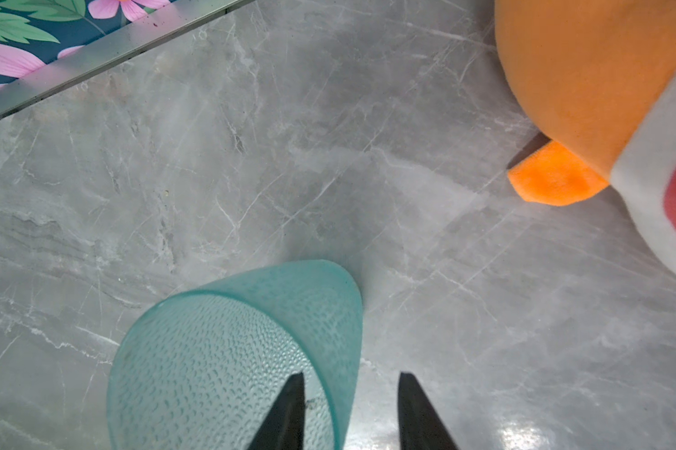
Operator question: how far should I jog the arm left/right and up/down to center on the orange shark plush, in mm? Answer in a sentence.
To line the gripper up with the orange shark plush, it should move 108 mm to the right and 94 mm up.
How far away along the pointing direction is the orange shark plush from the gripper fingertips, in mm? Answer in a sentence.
The axial distance from the jaws to the orange shark plush is 71 mm.
